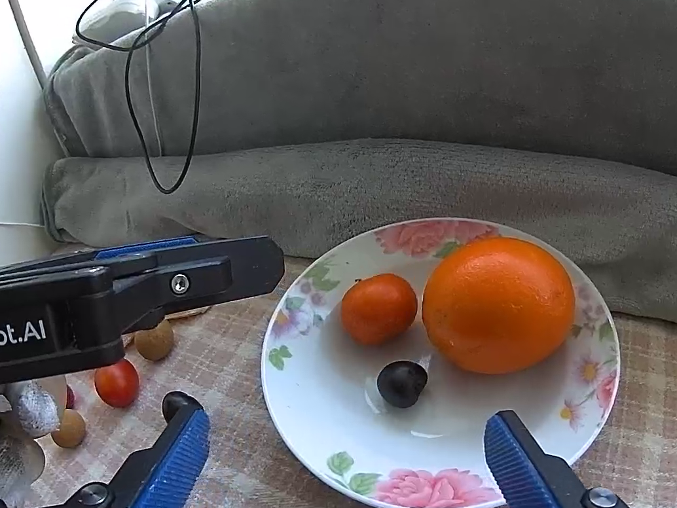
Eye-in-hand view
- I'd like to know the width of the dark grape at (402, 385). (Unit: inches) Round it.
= 1
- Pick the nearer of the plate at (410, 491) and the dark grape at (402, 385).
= plate
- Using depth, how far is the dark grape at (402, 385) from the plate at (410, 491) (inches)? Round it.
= 2
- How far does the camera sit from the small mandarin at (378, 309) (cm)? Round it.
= 20
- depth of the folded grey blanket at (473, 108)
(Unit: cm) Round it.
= 22
